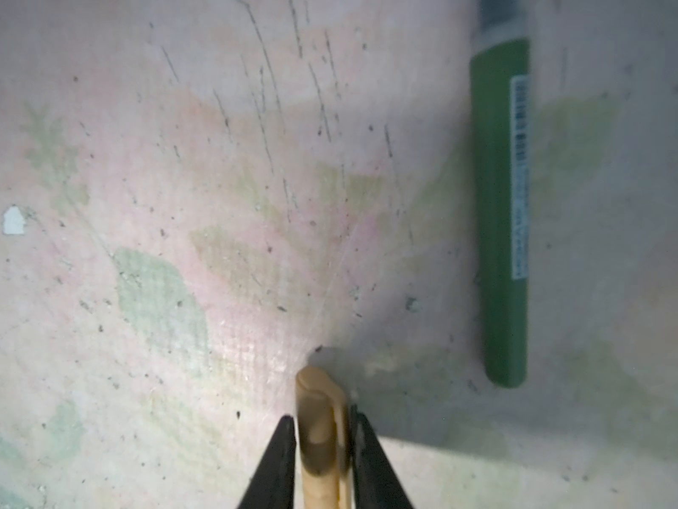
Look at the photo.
How far are the spot at [391, 80] and the spot at [578, 146] from each other (mm)? Answer in JSON.
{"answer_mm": 49}
Where in the image can you see a green pen? Answer in JSON.
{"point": [504, 221]}
